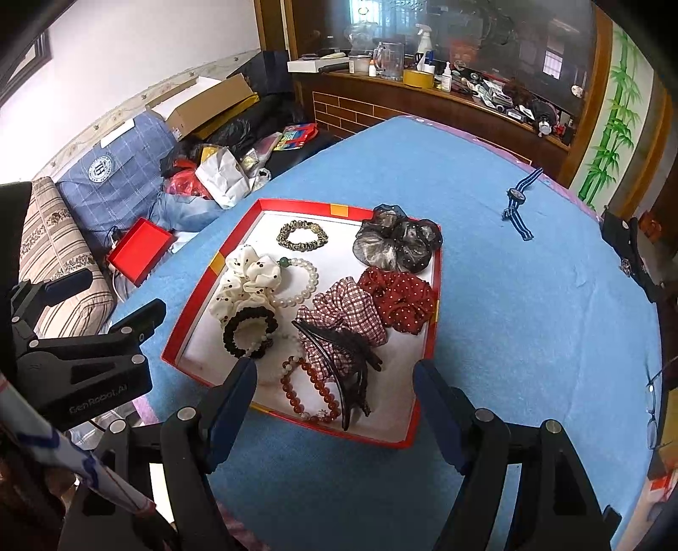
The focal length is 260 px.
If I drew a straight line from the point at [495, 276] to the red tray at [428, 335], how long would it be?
14.9 centimeters
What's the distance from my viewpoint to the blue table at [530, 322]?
26.0 centimeters
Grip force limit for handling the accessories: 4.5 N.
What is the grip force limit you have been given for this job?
The grip force limit is 4.5 N.
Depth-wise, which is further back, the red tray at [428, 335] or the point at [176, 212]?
the point at [176, 212]
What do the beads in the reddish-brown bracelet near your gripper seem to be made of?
Polished stone or glass
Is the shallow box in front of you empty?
No, it holds several hair accessories and bracelets.
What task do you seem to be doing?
I seem to be handling or sorting hair accessories and bracelets in a shallow box.
